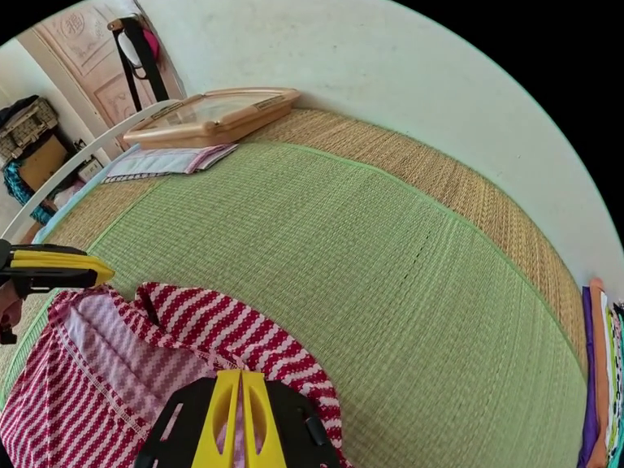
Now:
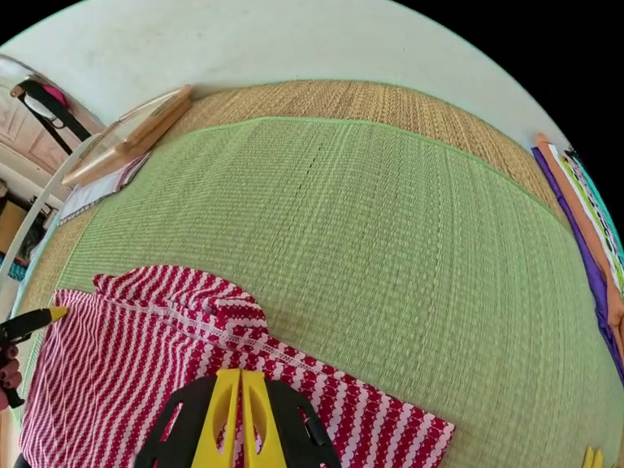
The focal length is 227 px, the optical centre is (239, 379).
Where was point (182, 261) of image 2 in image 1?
[265, 305]
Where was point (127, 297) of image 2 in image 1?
[187, 325]
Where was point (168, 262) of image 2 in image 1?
[246, 298]
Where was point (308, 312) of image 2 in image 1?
[385, 421]
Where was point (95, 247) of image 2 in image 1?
[147, 229]
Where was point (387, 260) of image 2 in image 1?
[456, 391]
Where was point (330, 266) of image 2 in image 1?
[415, 381]
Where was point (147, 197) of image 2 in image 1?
[228, 199]
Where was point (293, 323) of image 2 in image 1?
[370, 429]
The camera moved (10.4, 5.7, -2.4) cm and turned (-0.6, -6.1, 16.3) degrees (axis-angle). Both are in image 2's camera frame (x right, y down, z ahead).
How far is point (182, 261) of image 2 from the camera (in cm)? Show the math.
Same point in image 1: (265, 305)
Lens distortion: too large to triangulate
Estimated depth: about 26.4 cm
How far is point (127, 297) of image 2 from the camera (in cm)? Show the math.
Same point in image 1: (187, 325)
Lens distortion: too large to triangulate
Estimated depth: about 26.4 cm
